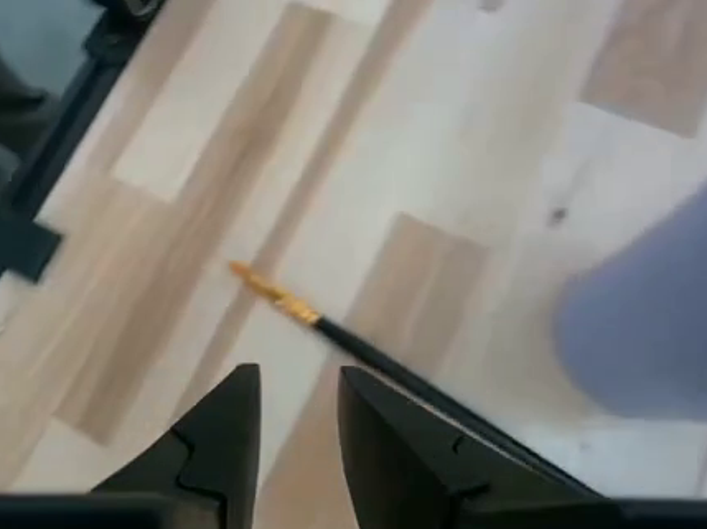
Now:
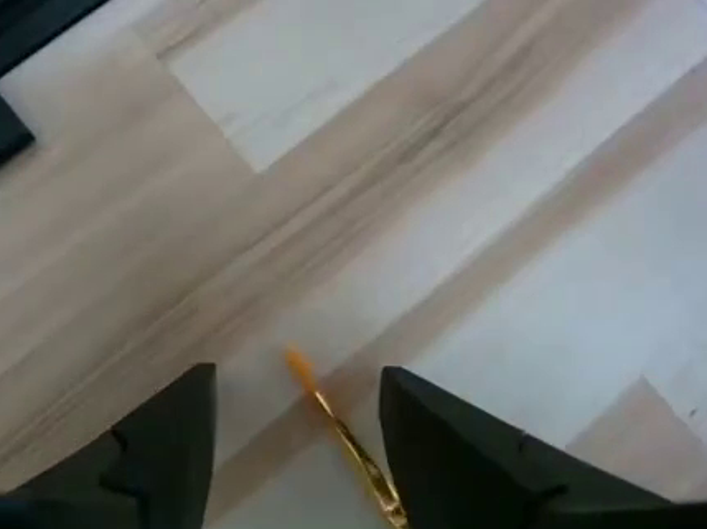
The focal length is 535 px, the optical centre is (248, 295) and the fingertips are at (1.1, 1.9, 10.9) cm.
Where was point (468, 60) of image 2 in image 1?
[250, 107]
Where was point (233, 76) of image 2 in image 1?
[142, 164]
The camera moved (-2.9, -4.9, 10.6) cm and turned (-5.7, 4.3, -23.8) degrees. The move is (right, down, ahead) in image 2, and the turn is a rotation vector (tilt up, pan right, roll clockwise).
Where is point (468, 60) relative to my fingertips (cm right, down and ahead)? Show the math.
Same point in image 1: (250, 107)
Lens distortion: small
Corrected for the turn = (250, 107) rotated by (5.7, -4.3, 23.8) degrees = (300, 56)
Parallax in x = 300 − 468 = -168 px
Pixels from centre = 300 − 248 = 52 px
Depth = (focal length × move right − pixels from centre × move ahead) / parallax = (535 × (-2.9) − 52 × 10.6) / (-168) = (-1551.5 − 551.2) / (-168) = -2102.7 / (-168) = 12.5 cm
Right of the camera = (x − centre x) × depth / focal length = (468 − 248) × 12.5 / 535 = 5.1 cm
Down from the camera = (y − centre y) × depth / focal length = (60 − 295) × 12.5 / 535 = -5.5 cm
Offset = (right, down, depth) − fingertips = (5.1, -5.5, 12.5) − (1.1, 1.9, 10.9) = (4.0, -7.4, 1.6) cm
Between the fingers? no
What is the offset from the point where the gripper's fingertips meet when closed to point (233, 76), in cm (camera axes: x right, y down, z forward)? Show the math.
Same point in image 1: (142, 164)
Lens distortion: small
Corrected for the turn = (142, 164) rotated by (5.7, -4.3, 23.8) degrees = (173, 63)
Parallax in x = 173 − 233 = -60 px
Pixels from centre = 173 − 248 = -75 px
Depth = (focal length × move right − pixels from centre × move ahead) / parallax = (535 × (-2.9) − (-75) × 10.6) / (-60) = (-1551.5 − (-795)) / (-60) = -756.5 / (-60) = 12.6 cm
Right of the camera = (x − centre x) × depth / focal length = (233 − 248) × 12.6 / 535 = -0.4 cm
Down from the camera = (y − centre y) × depth / focal length = (76 − 295) × 12.6 / 535 = -5.2 cm
Offset = (right, down, depth) − fingertips = (-0.4, -5.2, 12.6) − (1.1, 1.9, 10.9) = (-1.5, -7.1, 1.7) cm
Between the fingers? no
